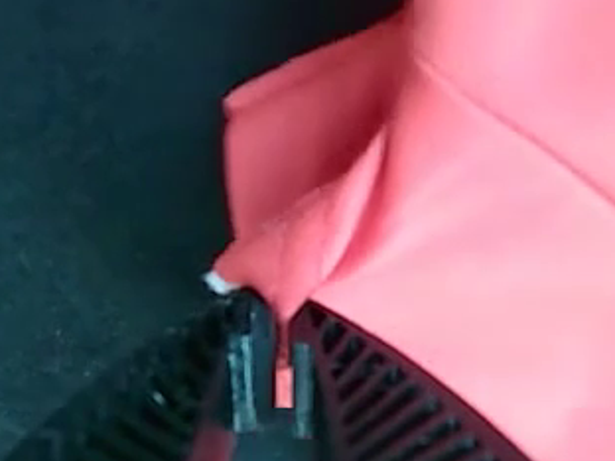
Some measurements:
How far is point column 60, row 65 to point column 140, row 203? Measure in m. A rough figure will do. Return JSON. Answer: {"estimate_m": 0.03}
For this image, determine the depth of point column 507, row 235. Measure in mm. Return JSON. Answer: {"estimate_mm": 147}
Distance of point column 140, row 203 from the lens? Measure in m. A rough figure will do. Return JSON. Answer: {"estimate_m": 0.17}
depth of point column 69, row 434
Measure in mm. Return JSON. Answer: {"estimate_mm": 99}
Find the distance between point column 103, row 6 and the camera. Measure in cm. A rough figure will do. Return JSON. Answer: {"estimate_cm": 14}
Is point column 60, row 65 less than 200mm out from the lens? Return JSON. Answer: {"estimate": true}
